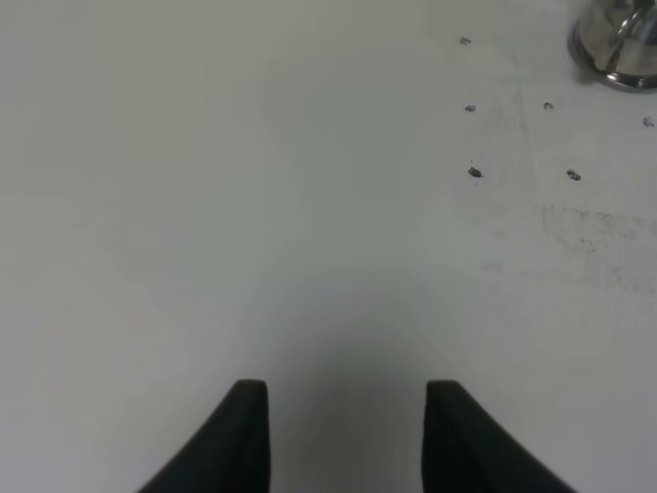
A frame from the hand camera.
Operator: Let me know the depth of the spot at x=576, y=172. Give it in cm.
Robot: 47 centimetres.
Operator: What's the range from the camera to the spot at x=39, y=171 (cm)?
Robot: 44 centimetres.
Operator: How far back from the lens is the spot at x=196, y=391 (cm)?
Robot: 35 centimetres.
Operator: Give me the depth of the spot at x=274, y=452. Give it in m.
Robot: 0.34 metres.
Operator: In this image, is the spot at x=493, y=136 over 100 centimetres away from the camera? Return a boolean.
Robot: False
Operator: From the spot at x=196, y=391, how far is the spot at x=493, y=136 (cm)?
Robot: 29 centimetres.
